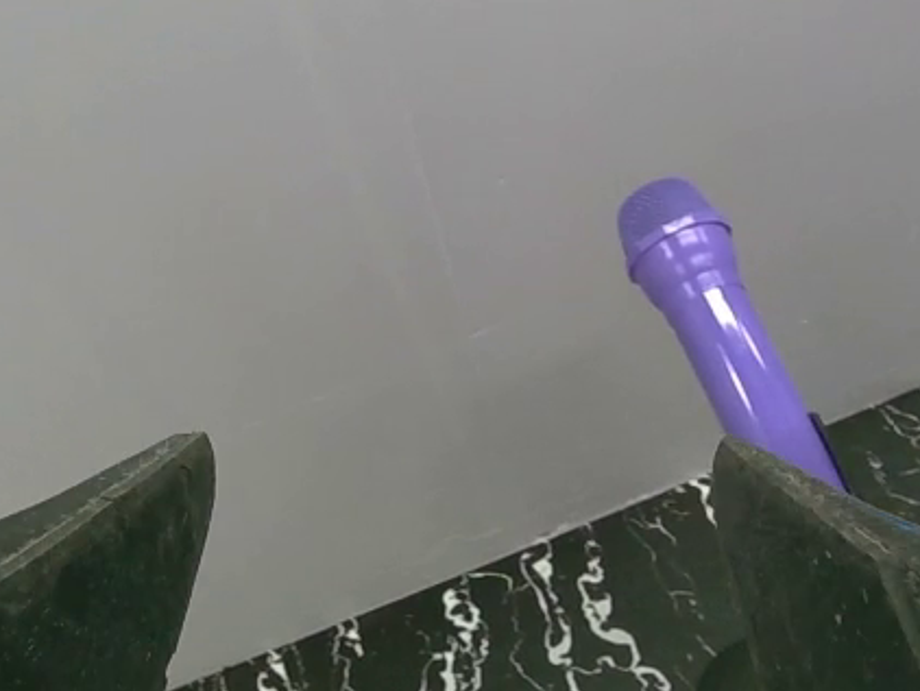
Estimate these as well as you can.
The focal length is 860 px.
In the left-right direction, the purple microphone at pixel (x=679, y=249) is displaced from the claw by 9.1 cm to the right.
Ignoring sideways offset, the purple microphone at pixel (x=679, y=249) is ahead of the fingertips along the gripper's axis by 19.0 cm.
